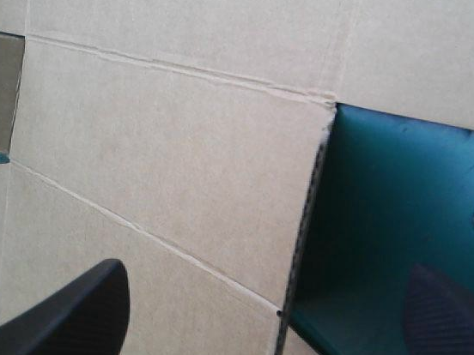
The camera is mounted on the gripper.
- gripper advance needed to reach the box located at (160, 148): 13.7 cm
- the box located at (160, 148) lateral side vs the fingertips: left
